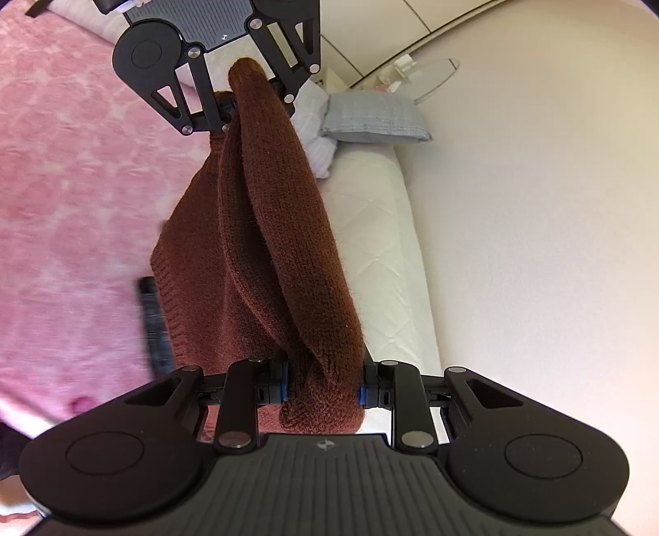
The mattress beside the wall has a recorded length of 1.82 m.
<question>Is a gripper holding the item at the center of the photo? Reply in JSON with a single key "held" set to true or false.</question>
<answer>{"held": true}</answer>
<question>what is distance of the cream wall @ (535, 247) to the camera
In inches, please.</question>
<answer>26.4 in.</answer>
<question>I need to know: is the dark denim garment @ (154, 325) over 10 in from the camera?</question>
<answer>Yes</answer>
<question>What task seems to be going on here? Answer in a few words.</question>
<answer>Handling or folding a garment</answer>
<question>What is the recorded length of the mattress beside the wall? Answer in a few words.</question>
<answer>1.82 m</answer>
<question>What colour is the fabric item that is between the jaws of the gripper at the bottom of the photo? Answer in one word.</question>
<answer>Brown</answer>
